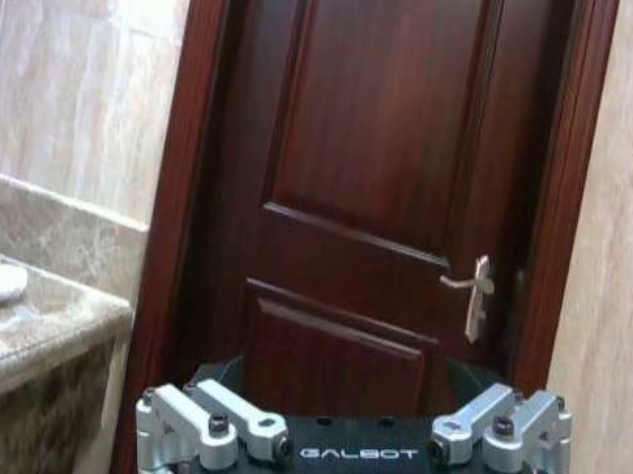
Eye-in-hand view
<question>What's the range from the camera to pixel (584, 316) (millimeters)? Digits only.</question>
<answer>827</answer>
<question>Depth estimate for pixel (12, 328), please. Answer in millimeters. Digits only.</question>
<answer>622</answer>
<question>what is distance of pixel (607, 217) to the camera
Answer in millimeters. Digits only.</question>
<answer>821</answer>
<question>how far away is pixel (478, 157) from the camera in this shot
Answer in millimeters. Digits only.</question>
<answer>929</answer>
<question>Compute the depth of pixel (599, 243) in camera coordinates. Answer in millimeters. Digits only.</question>
<answer>823</answer>
<question>I'd like the distance from the camera to pixel (230, 186). Answer in millimeters. Digits only.</question>
<answer>961</answer>
<question>For this image, determine the depth of pixel (22, 364). Answer in millimeters. Digits only.</question>
<answer>568</answer>
